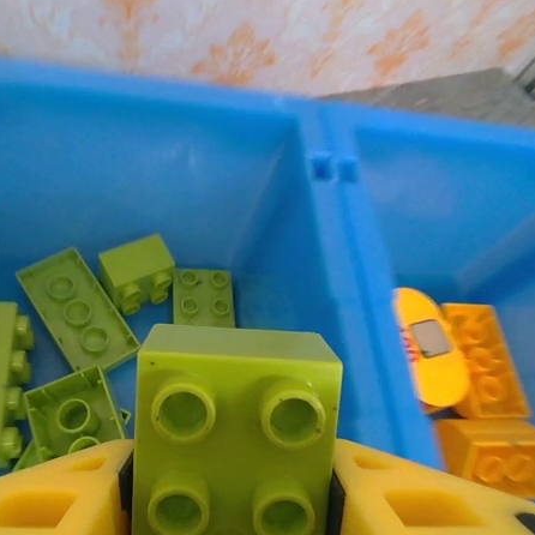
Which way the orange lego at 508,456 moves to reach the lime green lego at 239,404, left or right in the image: left.
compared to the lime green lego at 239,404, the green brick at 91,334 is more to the left in this shot.
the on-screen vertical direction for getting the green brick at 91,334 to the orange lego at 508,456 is down
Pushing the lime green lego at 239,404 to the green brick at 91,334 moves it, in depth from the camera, farther
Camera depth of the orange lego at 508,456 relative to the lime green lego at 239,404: farther.
